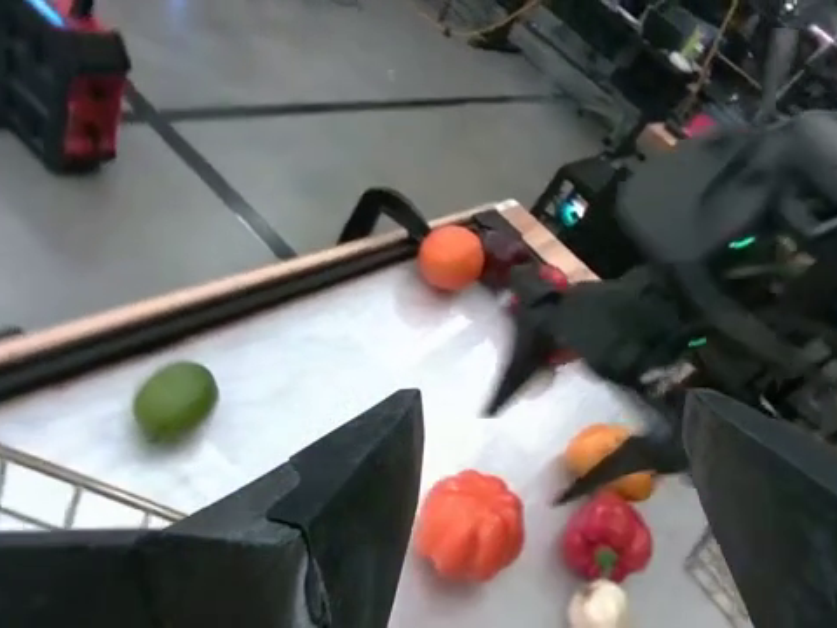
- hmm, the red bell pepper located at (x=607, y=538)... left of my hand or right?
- right
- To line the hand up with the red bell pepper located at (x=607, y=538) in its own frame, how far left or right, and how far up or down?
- 0.076 m right, 0.275 m down
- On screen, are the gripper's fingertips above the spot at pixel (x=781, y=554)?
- yes
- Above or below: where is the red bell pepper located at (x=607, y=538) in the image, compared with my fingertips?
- below
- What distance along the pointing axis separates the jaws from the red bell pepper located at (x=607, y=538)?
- ~0.282 m
